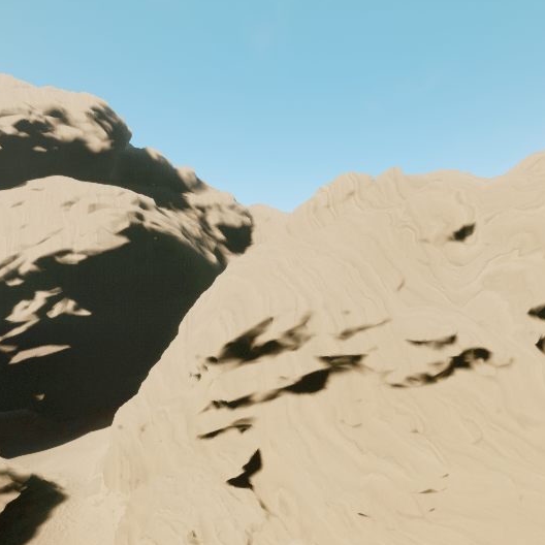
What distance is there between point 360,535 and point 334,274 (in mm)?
18583

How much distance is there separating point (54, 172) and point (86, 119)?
1811 cm

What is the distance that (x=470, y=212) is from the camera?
94.9 ft

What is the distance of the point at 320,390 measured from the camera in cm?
2593

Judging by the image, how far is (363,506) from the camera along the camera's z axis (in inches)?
743

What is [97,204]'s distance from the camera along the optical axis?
62331 mm

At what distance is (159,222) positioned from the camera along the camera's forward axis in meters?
68.1

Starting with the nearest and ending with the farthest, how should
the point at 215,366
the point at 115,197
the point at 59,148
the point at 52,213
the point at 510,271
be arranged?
the point at 510,271 → the point at 215,366 → the point at 52,213 → the point at 115,197 → the point at 59,148

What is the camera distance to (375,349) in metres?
25.1

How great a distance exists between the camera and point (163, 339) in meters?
66.1

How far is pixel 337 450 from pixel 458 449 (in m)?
8.14

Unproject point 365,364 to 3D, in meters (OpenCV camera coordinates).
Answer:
(7.27, 7.19, 24.73)

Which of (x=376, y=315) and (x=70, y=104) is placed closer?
(x=376, y=315)

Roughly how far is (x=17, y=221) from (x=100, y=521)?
167 ft

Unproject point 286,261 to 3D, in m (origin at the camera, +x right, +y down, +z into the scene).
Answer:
(1.34, -0.89, 29.75)

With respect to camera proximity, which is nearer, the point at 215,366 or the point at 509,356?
the point at 509,356

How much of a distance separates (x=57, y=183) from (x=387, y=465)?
234 ft

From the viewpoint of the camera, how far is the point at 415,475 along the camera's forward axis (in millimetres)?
18863

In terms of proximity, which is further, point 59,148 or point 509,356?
point 59,148

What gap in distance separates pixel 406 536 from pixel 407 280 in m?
18.9

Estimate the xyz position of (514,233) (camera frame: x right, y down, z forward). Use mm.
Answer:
(18602, -2932, 24326)

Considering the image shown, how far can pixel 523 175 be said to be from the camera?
94.3ft

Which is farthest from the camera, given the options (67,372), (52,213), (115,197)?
(115,197)
